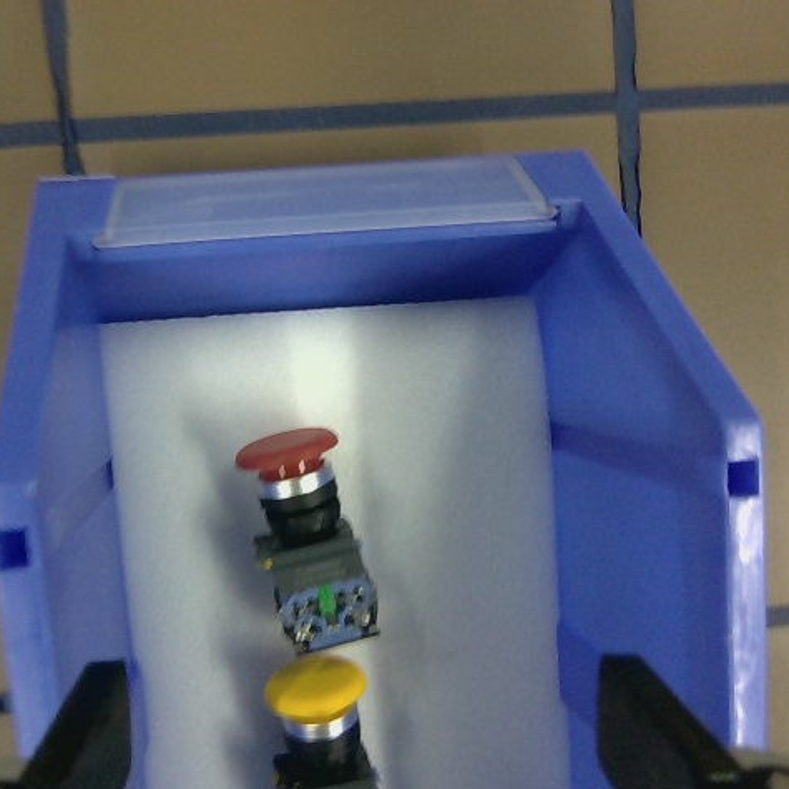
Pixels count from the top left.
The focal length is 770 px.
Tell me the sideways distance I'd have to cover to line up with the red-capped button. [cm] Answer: left 1.8
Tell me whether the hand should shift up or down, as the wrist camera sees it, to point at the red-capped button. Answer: up
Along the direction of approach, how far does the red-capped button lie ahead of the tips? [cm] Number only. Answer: 10.8
